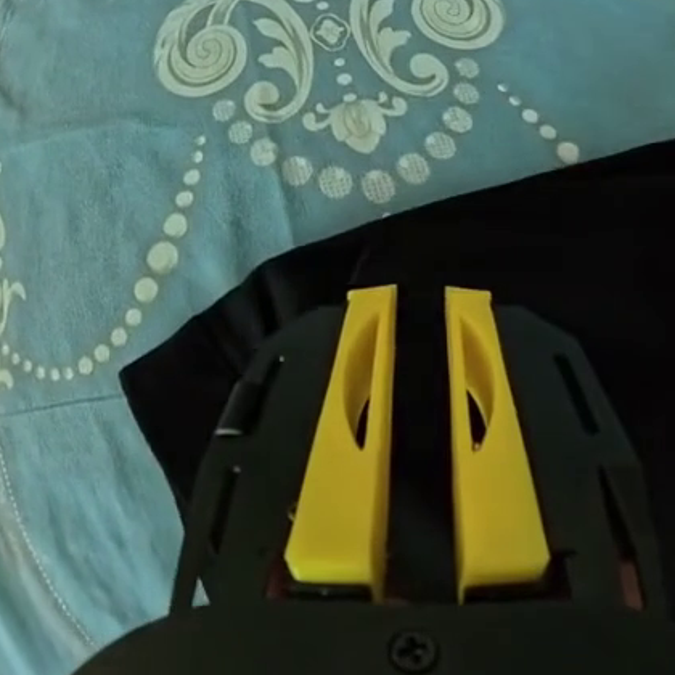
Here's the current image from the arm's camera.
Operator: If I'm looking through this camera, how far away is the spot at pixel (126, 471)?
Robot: That's 0.331 meters.
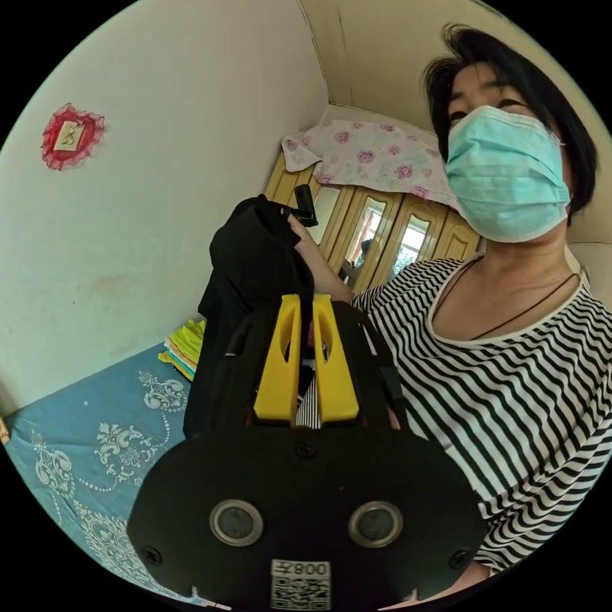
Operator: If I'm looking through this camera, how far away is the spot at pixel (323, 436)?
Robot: That's 0.051 meters.
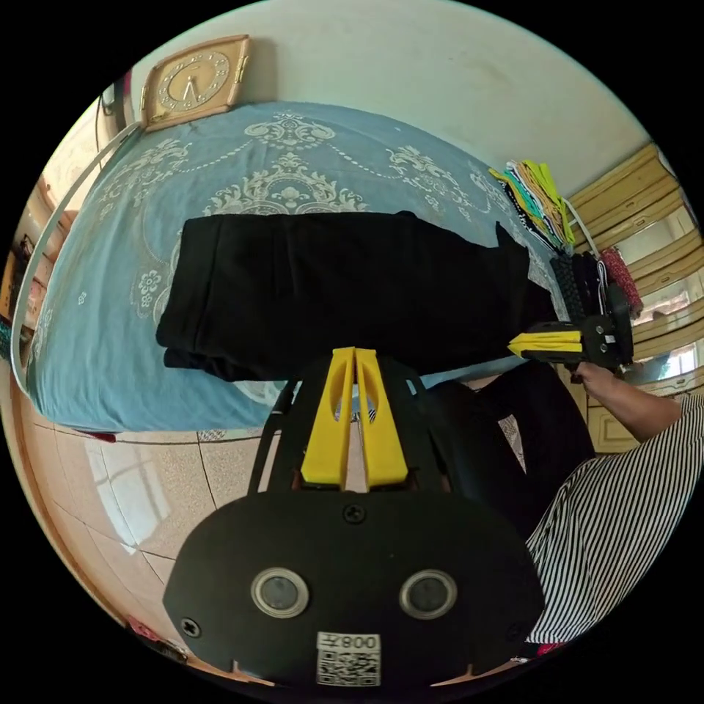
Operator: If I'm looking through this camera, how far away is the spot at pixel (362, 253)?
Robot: That's 0.364 meters.
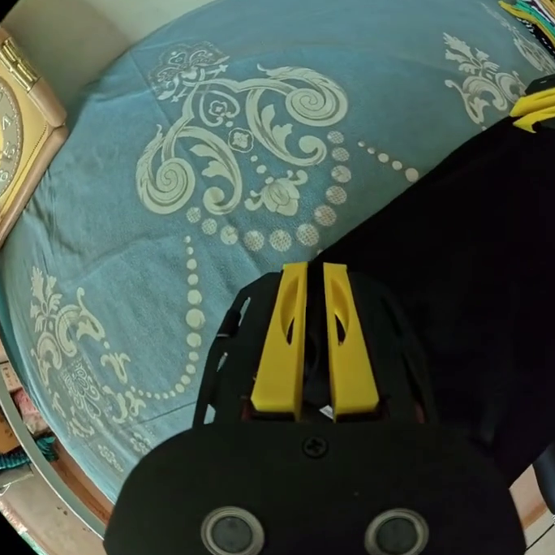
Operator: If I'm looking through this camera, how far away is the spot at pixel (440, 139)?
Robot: That's 0.235 meters.
